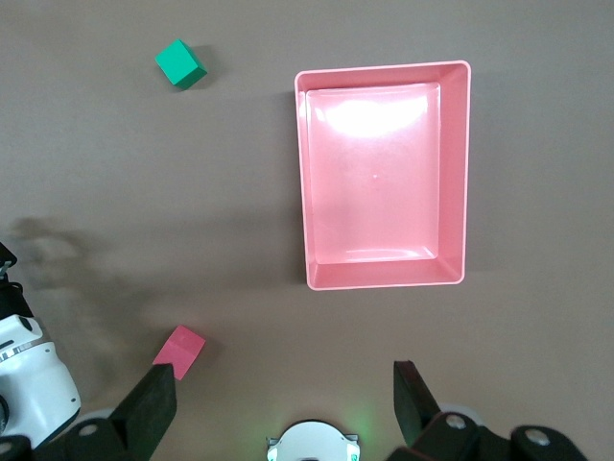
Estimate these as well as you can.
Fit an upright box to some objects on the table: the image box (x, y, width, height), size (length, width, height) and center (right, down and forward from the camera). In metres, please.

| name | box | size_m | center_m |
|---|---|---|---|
| green cube | [155, 39, 52, 50] | [0.054, 0.054, 0.050] | [-0.193, -0.258, 0.583] |
| pink plastic bin | [295, 61, 175, 229] | [0.325, 0.245, 0.084] | [0.114, -0.080, 0.592] |

